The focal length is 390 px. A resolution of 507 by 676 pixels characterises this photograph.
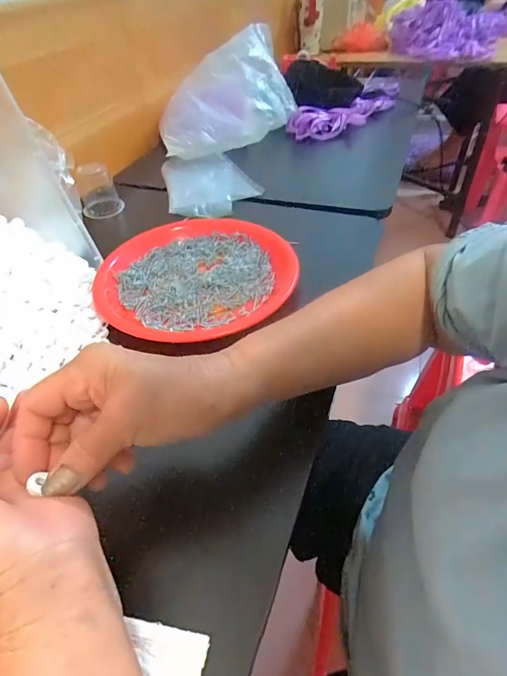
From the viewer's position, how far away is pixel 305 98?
3.316ft

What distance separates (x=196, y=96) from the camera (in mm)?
718

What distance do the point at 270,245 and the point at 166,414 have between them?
334 millimetres

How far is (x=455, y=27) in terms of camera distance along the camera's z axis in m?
1.442

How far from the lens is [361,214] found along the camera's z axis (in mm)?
577

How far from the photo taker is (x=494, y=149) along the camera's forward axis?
1.672m

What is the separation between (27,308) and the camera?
41.5cm

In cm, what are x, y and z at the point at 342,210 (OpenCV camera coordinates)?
(13.3, -18.9, 58.7)

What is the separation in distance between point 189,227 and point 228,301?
15.7 centimetres

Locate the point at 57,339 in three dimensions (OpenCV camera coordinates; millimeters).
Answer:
(-201, 2, 406)

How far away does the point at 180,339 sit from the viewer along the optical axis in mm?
384

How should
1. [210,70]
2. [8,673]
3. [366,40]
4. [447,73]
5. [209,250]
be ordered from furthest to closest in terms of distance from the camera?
[447,73] → [366,40] → [210,70] → [209,250] → [8,673]

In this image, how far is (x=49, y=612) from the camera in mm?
166

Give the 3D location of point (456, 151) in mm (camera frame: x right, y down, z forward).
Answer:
(1082, -994, 2101)

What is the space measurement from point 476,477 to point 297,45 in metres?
1.577

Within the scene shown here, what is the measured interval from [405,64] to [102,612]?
72.91 inches

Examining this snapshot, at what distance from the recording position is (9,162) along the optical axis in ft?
1.398

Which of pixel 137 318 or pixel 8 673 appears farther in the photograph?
pixel 137 318

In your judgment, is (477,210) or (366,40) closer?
(366,40)

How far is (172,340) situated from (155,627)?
0.747 feet

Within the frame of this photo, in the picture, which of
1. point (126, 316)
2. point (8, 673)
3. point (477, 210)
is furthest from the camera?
point (477, 210)

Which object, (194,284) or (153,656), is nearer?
(153,656)

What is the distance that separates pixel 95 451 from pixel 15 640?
85mm
